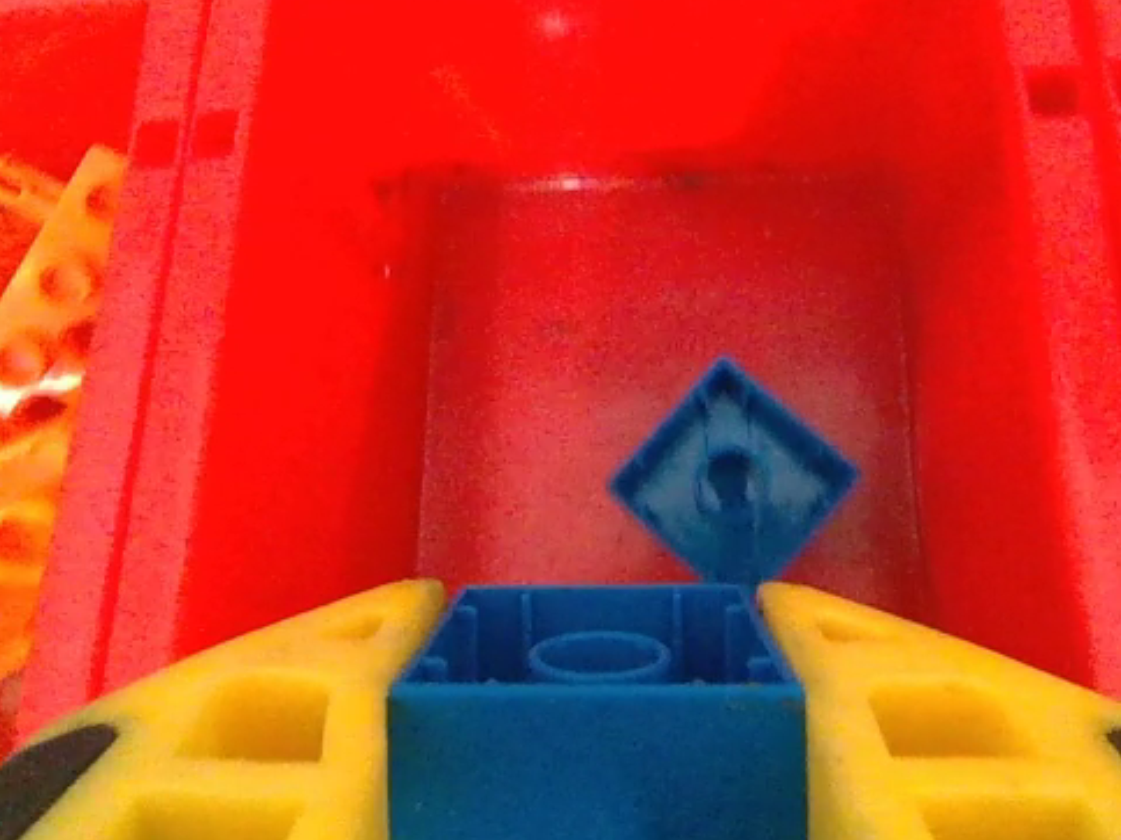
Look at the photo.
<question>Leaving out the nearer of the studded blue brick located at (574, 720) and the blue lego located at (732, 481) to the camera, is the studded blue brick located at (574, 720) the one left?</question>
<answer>no</answer>
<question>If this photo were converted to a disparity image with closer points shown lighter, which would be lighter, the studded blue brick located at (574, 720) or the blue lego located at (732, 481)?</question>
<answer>the studded blue brick</answer>
